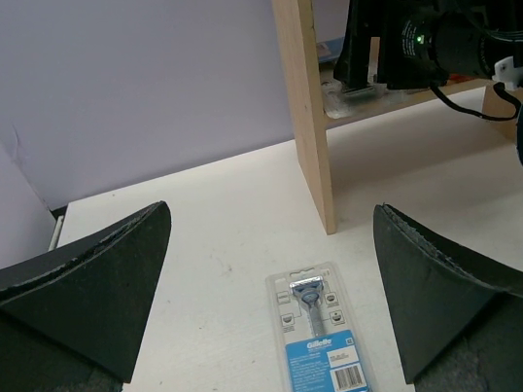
Is the barcode at (347,377) leftwards compared to the claw? no
